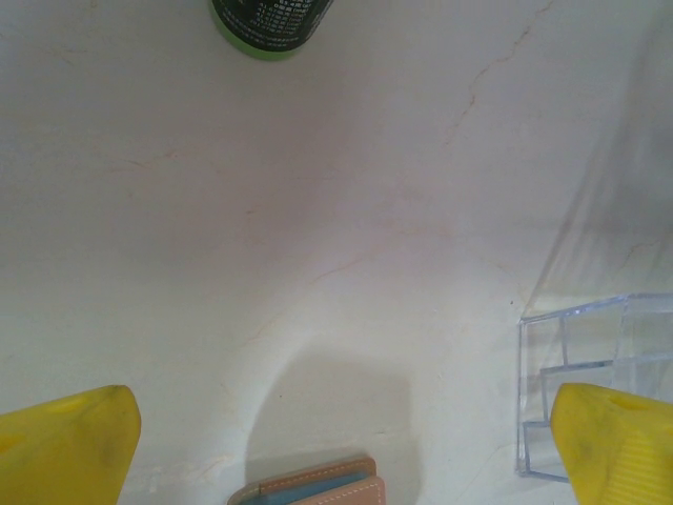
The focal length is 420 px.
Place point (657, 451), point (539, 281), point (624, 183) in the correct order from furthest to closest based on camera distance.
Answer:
point (624, 183)
point (539, 281)
point (657, 451)

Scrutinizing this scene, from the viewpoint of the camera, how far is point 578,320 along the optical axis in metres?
0.269

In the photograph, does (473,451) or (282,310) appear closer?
(282,310)

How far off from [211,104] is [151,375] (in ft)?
0.396

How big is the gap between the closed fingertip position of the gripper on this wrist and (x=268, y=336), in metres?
0.106

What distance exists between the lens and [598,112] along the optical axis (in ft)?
0.905

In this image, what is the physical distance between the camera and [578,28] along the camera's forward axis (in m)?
0.269

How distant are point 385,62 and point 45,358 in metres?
0.206

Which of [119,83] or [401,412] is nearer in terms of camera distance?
[119,83]

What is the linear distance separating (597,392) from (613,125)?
26.8cm

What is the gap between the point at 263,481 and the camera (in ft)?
0.628

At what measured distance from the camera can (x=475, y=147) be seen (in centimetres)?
23.8

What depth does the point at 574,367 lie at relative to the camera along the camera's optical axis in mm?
264

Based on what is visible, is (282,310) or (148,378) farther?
(282,310)

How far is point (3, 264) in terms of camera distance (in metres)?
0.156

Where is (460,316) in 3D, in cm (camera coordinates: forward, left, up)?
(23.4, -7.0, -3.6)

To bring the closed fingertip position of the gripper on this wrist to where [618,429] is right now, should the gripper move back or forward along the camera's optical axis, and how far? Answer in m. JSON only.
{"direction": "back", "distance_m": 0.021}

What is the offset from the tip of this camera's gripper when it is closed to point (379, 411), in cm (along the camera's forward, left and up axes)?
(12.2, -2.0, -4.9)

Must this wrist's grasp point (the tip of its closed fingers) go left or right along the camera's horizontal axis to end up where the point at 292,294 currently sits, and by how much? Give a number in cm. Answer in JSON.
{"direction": "left", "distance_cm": 2.3}

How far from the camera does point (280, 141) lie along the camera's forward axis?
19.6cm

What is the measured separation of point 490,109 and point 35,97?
0.737ft

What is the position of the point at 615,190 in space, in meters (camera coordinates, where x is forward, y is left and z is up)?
(0.282, -0.192, 0.042)

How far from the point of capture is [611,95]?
281mm

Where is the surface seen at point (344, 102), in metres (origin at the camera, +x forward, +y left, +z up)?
(0.208, -0.004, 0.075)

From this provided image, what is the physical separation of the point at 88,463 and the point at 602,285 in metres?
0.302

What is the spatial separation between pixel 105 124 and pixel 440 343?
19.3 cm

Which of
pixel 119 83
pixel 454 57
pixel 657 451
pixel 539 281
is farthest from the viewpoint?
pixel 539 281
